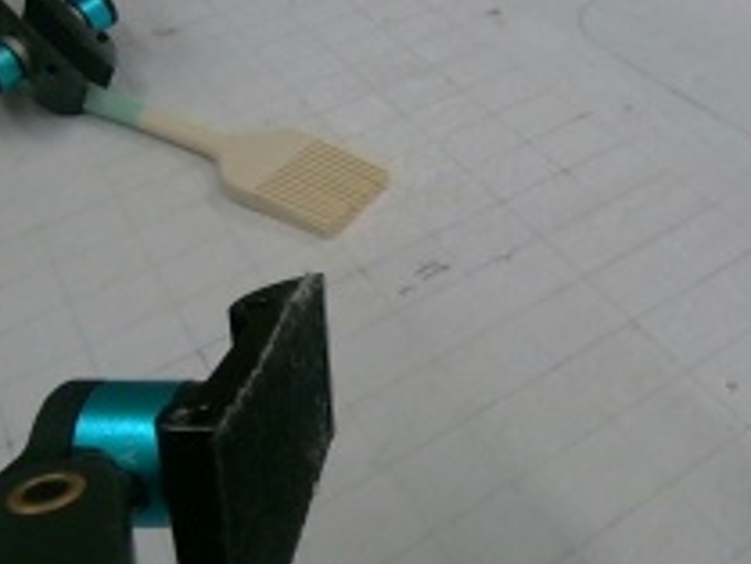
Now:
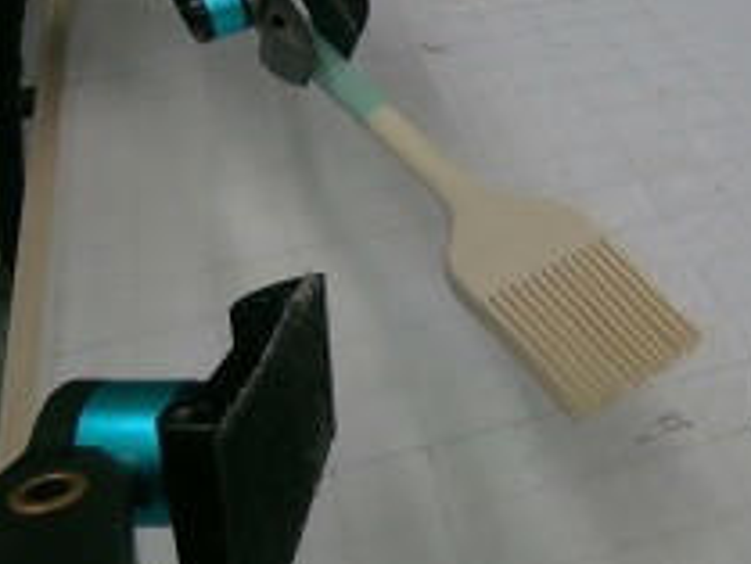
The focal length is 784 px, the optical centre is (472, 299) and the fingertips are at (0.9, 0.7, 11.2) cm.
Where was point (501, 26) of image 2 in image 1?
[229, 1]
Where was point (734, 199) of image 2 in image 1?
[463, 87]
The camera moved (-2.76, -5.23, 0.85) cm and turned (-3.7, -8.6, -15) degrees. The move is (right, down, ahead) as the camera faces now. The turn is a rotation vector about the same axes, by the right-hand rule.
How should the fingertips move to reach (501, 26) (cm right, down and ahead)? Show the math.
Match in image 1: (229, 1)
Lens distortion: small
With the camera's turn undone = (229, 1) rotated by (3.7, 8.6, 15) degrees = (438, -87)
Shift in y = -87 − 26 = -113 px
Pixels from centre = -87 − 299 = -386 px
Depth = (focal length × move down − pixels from centre × move ahead) ÷ shift = (784 × (-5.23) − (-386) × 0.85) ÷ (-113) = (-4100.32 − (-328.1)) ÷ (-113) = -3772.22 ÷ (-113) = 33.4 cm
Right of the camera = (x − centre x) × depth ÷ focal length = (501 − 472) × 33.4 ÷ 784 = 1.2 cm
Down from the camera = (y − centre y) × depth ÷ focal length = (26 − 299) × 33.4 ÷ 784 = -11.6 cm
From the fingertips = (right, down, depth) − fingertips = (1.2, -11.6, 33.4) − (0.9, 0.7, 11.2) = (0.3, -12.3, 22.2) cm
If I closed now, would that point be between the fingertips? no
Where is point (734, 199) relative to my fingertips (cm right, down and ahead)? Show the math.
Match in image 1: (463, 87)
Lens distortion: small
With the camera's turn undone = (463, 87) rotated by (3.7, 8.6, 15) degrees = (645, 49)
Shift in y = 49 − 199 = -150 px
Pixels from centre = 49 − 299 = -250 px
Depth = (focal length × move down − pixels from centre × move ahead) ÷ shift = (784 × (-5.23) − (-250) × 0.85) ÷ (-150) = (-4100.32 − (-212.5)) ÷ (-150) = -3887.82 ÷ (-150) = 25.9 cm
Right of the camera = (x − centre x) × depth ÷ focal length = (734 − 472) × 25.9 ÷ 784 = 8.7 cm
Down from the camera = (y − centre y) × depth ÷ focal length = (199 − 299) × 25.9 ÷ 784 = -3.3 cm
From the fingertips = (right, down, depth) − fingertips = (8.7, -3.3, 25.9) − (0.9, 0.7, 11.2) = (7.8, -4.0, 14.7) cm
If I closed now, would that point be between the fingertips? no
